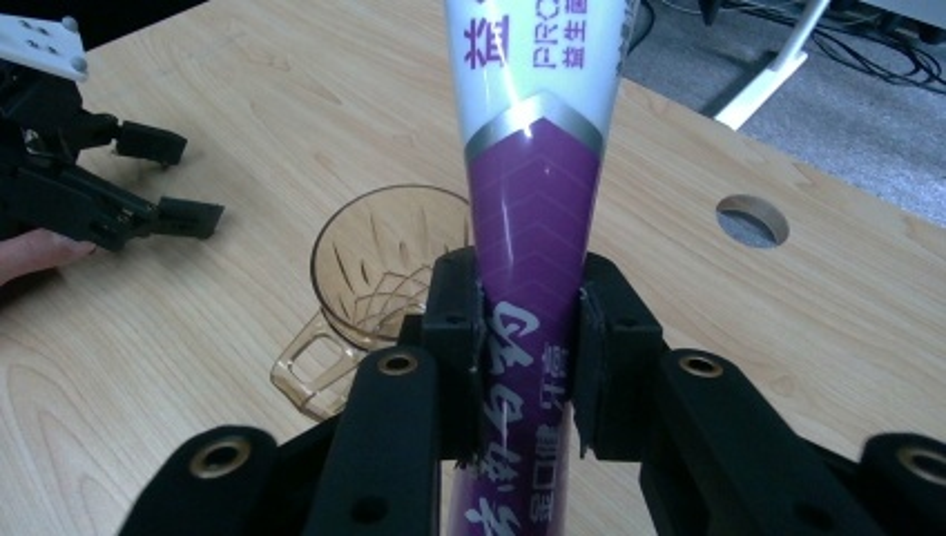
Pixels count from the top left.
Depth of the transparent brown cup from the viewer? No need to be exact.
It's 10 inches away.

